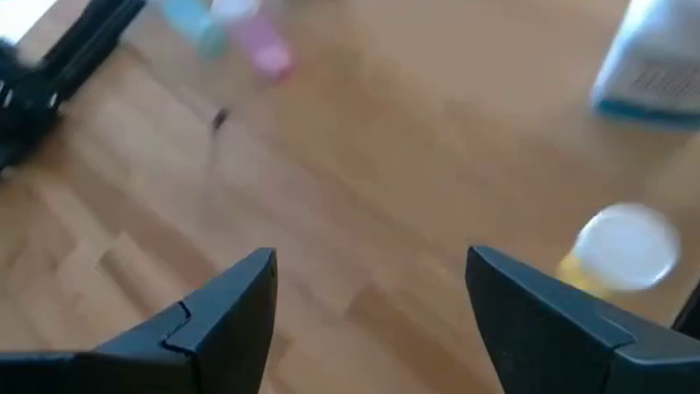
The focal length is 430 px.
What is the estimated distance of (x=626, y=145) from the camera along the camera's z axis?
21.0 centimetres

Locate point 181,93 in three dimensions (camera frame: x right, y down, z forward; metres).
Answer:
(-0.201, -0.123, 0.493)

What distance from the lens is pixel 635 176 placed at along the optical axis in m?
0.205

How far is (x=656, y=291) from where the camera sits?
188mm

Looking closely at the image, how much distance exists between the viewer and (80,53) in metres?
0.542

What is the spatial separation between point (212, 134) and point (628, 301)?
403 millimetres

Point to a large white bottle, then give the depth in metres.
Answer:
(682, 38), 0.152 metres

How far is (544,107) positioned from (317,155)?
0.128 meters

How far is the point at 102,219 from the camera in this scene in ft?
1.508

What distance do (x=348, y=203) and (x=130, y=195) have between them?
0.826ft

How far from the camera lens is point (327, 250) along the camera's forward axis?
15.19 inches

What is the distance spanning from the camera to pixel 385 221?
22.8cm

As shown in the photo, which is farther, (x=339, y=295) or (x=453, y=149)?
(x=339, y=295)

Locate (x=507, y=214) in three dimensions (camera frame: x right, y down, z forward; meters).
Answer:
(0.078, 0.008, 0.214)

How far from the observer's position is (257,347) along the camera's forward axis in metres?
0.086

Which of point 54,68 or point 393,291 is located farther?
point 54,68

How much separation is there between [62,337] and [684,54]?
0.533 metres

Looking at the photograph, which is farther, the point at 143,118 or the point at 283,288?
the point at 143,118
